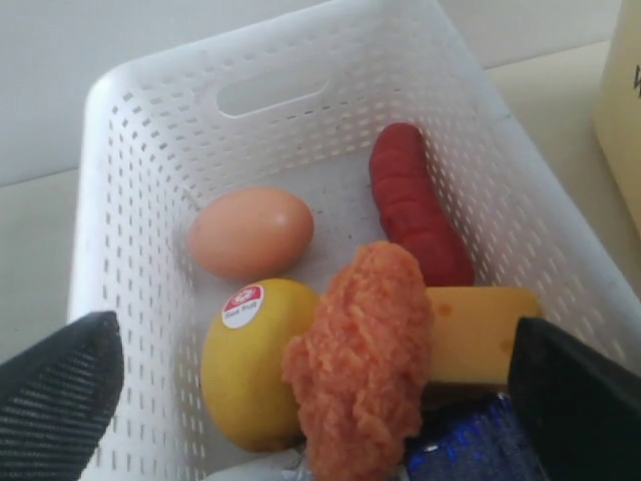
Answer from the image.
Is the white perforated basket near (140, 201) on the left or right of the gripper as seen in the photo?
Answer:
My answer: left.
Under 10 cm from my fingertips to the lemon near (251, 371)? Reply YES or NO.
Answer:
YES
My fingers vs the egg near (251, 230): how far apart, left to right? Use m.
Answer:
0.031 m left, roughly.
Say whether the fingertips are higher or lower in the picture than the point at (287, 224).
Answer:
In the picture, the fingertips appear lower than the point at (287, 224).
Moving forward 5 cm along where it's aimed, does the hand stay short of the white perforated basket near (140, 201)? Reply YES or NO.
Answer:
YES
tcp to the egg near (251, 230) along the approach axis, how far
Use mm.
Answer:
100 mm along the approach axis.
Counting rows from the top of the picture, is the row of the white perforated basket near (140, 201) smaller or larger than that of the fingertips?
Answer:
The row number is smaller for the white perforated basket near (140, 201).
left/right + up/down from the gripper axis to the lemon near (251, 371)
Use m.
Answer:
It's 0.023 m left and 0.031 m down in the gripper's frame.
